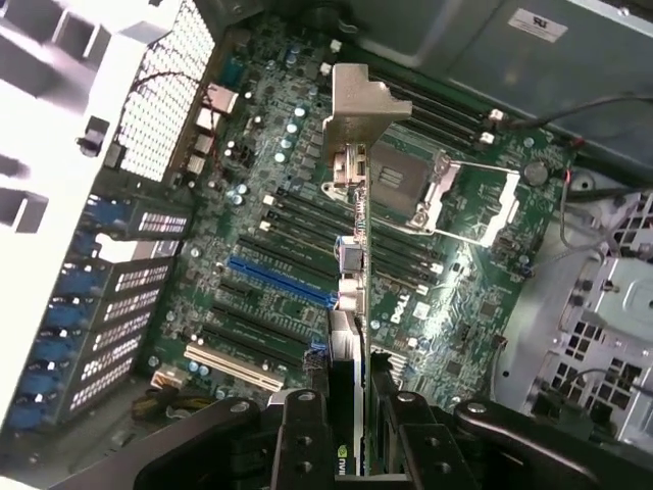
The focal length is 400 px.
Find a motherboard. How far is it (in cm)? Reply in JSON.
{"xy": [465, 194], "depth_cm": 34.4}
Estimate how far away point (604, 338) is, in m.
0.322
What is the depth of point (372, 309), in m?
0.345
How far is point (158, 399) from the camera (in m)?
0.281
